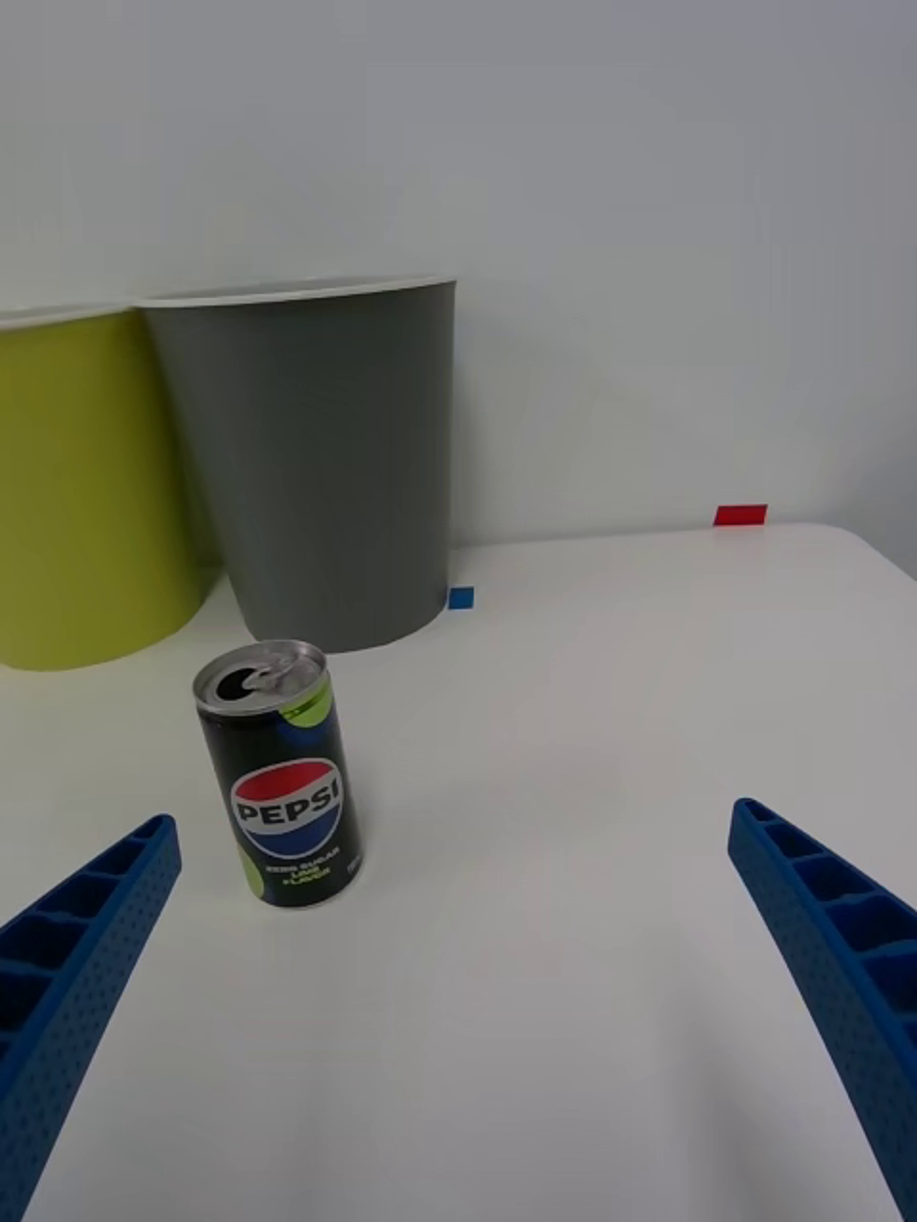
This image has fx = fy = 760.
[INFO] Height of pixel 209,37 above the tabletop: 38.3 cm
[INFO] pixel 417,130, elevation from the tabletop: 31.9 cm
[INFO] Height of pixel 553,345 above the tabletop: 16.6 cm
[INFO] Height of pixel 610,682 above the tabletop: 0.0 cm
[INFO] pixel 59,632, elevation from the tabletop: 3.0 cm
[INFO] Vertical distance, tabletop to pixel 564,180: 28.0 cm
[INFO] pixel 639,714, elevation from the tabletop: 0.0 cm
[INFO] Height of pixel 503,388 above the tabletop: 13.5 cm
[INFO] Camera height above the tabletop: 24.8 cm
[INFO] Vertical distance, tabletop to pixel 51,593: 6.0 cm
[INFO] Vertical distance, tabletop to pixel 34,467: 14.5 cm
